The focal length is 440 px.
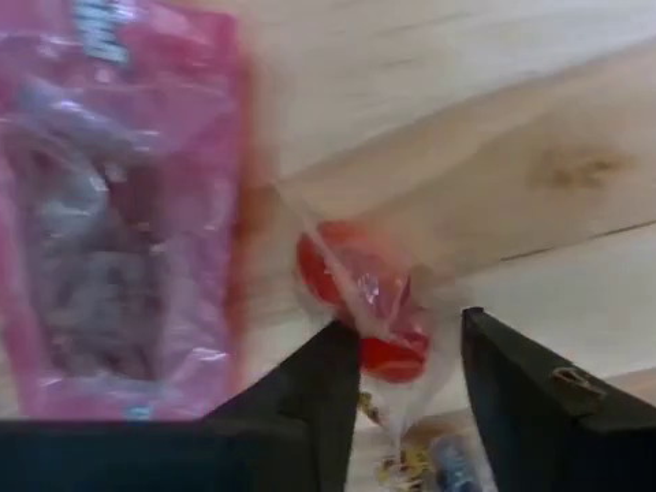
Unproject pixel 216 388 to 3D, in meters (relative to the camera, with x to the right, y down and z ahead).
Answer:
(-0.028, 0.037, 0.117)

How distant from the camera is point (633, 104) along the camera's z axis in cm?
8.5

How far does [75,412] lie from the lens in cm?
12.3

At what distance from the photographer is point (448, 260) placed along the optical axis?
0.107 metres

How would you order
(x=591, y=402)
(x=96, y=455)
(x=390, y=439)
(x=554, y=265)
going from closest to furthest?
(x=96, y=455) < (x=591, y=402) < (x=554, y=265) < (x=390, y=439)

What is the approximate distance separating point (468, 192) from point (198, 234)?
0.060m

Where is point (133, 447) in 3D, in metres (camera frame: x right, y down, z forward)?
(-0.015, 0.016, 0.037)

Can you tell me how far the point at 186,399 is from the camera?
118 mm

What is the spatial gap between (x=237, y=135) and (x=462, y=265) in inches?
2.38

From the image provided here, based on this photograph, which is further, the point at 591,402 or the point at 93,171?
the point at 93,171

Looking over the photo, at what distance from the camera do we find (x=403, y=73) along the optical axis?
86 mm

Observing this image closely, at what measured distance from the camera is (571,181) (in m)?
0.094

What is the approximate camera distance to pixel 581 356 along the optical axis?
0.119 meters

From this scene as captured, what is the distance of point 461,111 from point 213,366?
84 mm

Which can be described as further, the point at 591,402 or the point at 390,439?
the point at 390,439

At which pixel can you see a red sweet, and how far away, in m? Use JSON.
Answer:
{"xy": [358, 302], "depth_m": 0.099}

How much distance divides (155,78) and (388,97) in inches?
1.73

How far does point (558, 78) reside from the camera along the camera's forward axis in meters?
0.084
